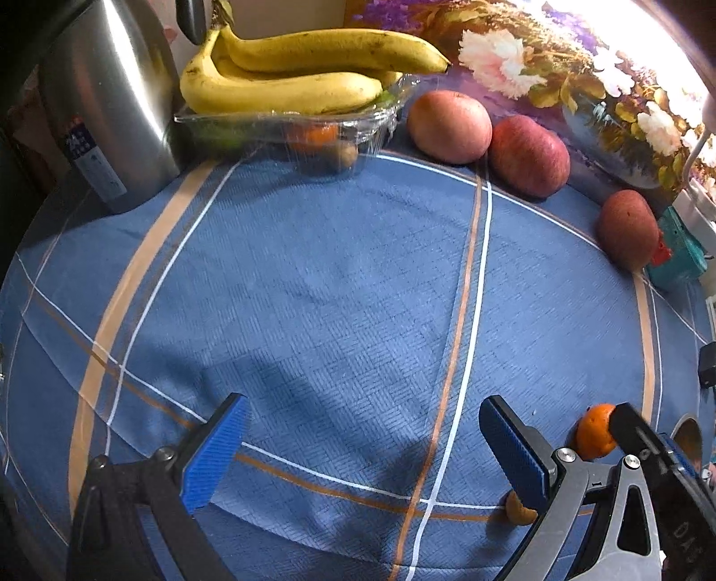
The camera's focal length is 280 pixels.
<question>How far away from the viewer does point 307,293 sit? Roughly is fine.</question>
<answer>About 152 millimetres.</answer>
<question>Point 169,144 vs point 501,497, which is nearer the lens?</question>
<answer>Point 501,497.</answer>
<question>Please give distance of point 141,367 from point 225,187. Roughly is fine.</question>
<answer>About 145 millimetres.</answer>
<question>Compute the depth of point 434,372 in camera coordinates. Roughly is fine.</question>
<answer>About 141 millimetres.</answer>
